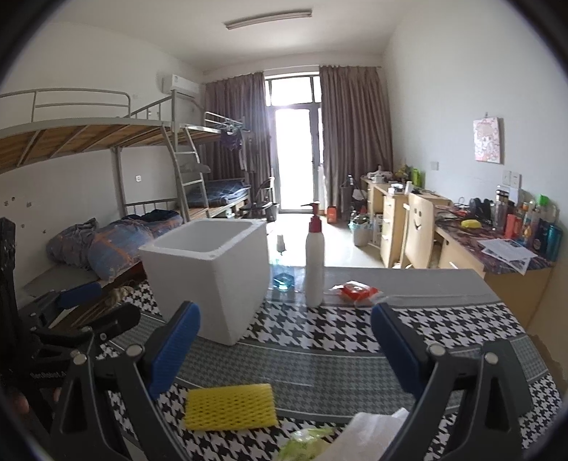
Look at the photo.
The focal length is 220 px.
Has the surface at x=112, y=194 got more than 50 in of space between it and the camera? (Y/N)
Y
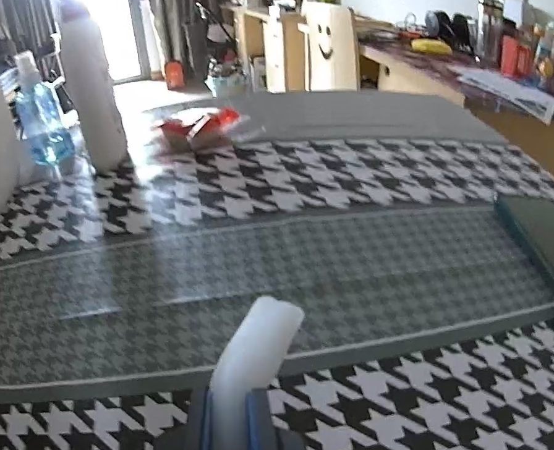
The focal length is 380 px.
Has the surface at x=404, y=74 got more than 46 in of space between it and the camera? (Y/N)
N
